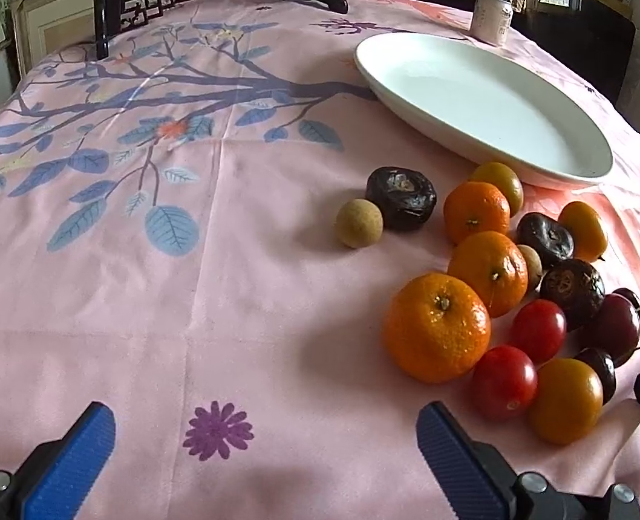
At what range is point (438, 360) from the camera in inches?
5.28

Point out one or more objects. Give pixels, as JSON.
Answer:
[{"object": "white empty plate", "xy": [584, 172]}]

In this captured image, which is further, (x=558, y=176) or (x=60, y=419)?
(x=558, y=176)

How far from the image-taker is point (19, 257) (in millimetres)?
172

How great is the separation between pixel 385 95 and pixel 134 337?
0.227 metres

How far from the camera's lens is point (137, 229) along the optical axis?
190 millimetres

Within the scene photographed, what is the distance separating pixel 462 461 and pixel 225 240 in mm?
153

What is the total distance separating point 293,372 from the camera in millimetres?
148

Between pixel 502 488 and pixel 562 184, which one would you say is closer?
pixel 502 488

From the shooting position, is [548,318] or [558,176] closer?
[548,318]

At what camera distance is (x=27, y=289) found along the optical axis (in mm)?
158

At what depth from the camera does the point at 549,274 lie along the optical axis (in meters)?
0.179

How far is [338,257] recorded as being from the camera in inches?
7.47

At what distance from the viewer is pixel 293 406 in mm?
139

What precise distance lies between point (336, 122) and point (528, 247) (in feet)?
0.541

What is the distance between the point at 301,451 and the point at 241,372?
0.042 metres

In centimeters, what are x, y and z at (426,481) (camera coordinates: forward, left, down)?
(12.0, -4.4, 8.2)

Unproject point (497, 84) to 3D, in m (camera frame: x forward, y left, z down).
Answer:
(0.355, -0.207, -0.201)
